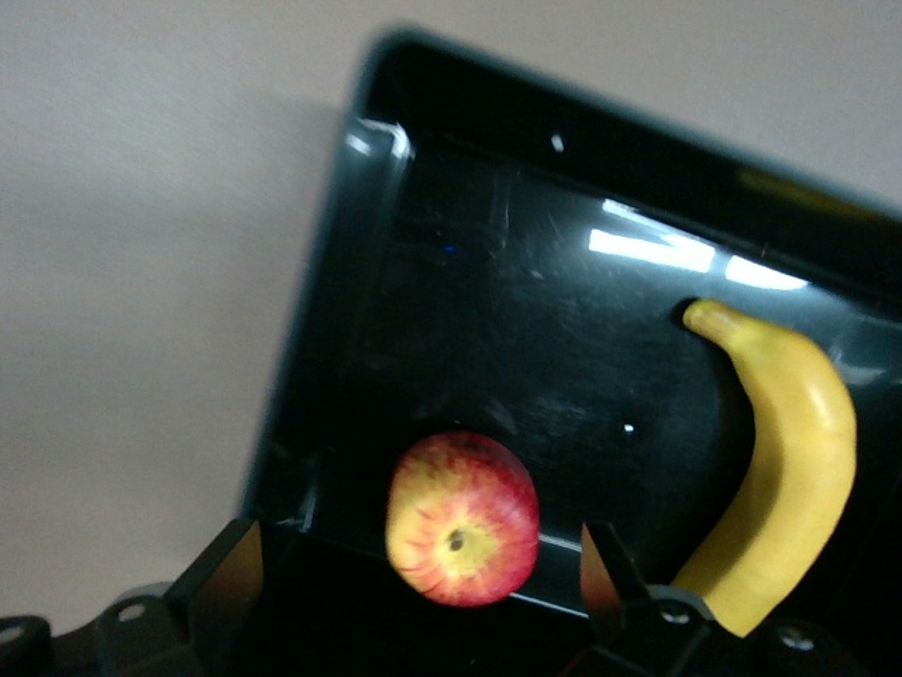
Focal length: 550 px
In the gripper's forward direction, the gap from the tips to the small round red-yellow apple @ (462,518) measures 5.7 centimeters.
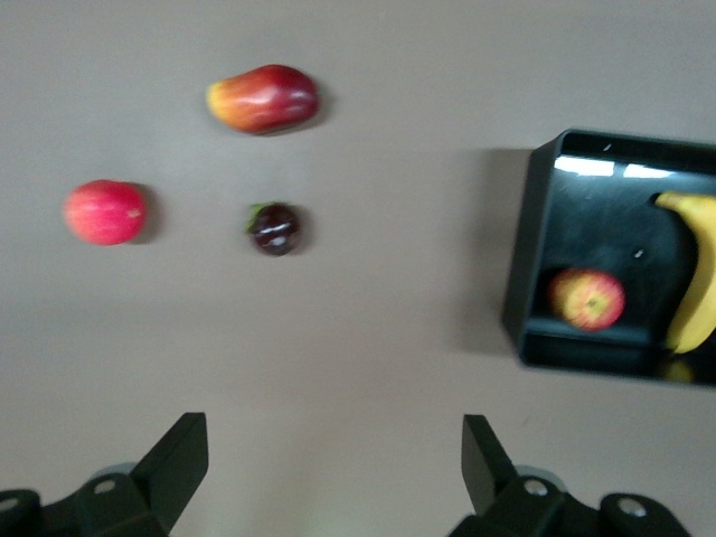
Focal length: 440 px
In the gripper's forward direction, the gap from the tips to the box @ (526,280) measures 29.6 centimeters.
